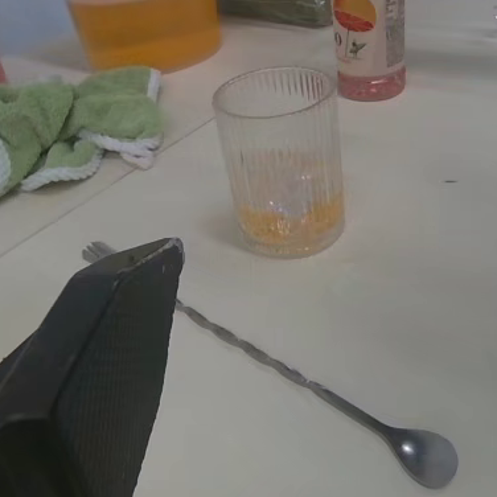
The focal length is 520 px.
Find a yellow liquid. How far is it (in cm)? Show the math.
Location: (122, 36)
Edge pixels: (78, 30), (218, 14)
Size in pixels = √((218 − 78)² + (30 − 14)²) = 141 px
True size ≈ 14.9 cm
Depth = focal length × true size ÷ size in pixels = 520 × 14.9 ÷ 141 = 55.0 cm
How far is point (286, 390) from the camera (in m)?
0.237
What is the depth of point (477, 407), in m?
0.218
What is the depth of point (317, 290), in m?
0.288
